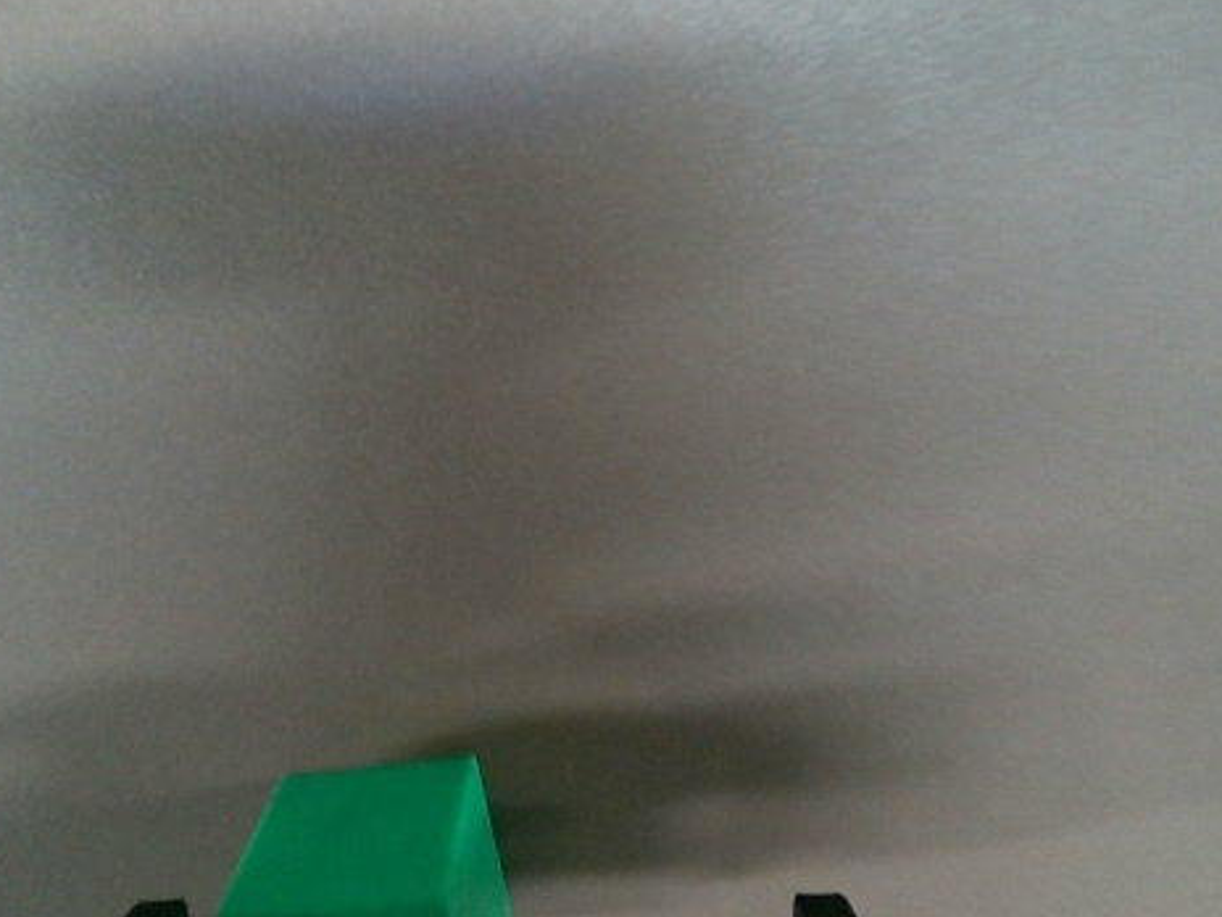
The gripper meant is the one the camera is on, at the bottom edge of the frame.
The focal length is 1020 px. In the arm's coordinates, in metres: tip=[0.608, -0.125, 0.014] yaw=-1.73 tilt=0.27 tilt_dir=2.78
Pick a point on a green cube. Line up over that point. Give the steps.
Green cube: at (364, 907)
Going straight down, the gripper lands at: (495, 912)
Gap right in the image ≈ -0.018 m
Gap up in the image ≈ 0.011 m
Image right, in the arm's axes = (cos(yaw), sin(yaw)) = (cos(-1.73), sin(-1.73)) = (-0.159, -0.987)
Image up, in the arm's axes = (-sin(yaw), cos(yaw)) = (0.987, -0.159)
Move = gap right × image right + gap up × image up = -0.018 × (-0.159, -0.987) + 0.011 × (0.987, -0.159) = (0.014, 0.016) m
Goal = tip + move = (0.608, -0.125) + (0.014, 0.016) = (0.622, -0.109) m
Length of the move = √(0.014² + 0.016²) = 0.021 m
Lined up before the move (within 0.02 m)? 0.021 ≥ 0.02, so no
